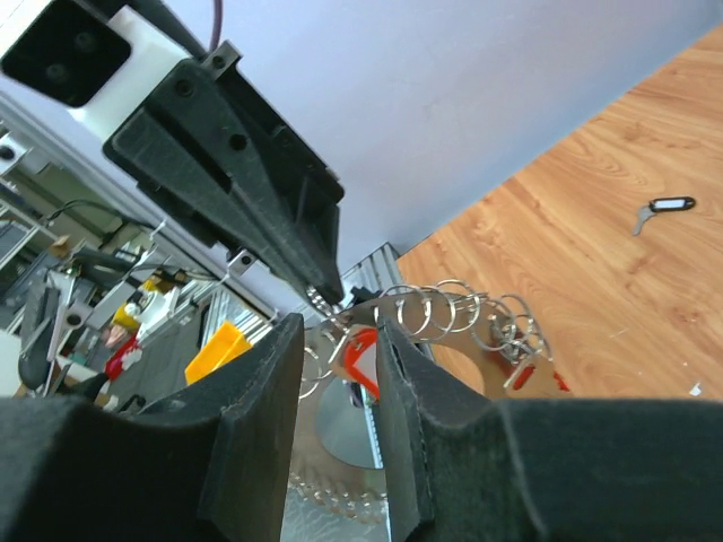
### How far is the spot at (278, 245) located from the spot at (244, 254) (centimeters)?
7.0 centimeters.

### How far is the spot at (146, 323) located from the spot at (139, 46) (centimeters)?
140.7 centimeters.

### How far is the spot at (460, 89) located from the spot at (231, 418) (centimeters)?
80.0 centimeters.

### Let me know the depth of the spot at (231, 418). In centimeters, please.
6.7 centimeters.

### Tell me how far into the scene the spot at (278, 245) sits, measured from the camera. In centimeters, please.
18.1 centimeters.

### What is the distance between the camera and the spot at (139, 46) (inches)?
7.6 inches.

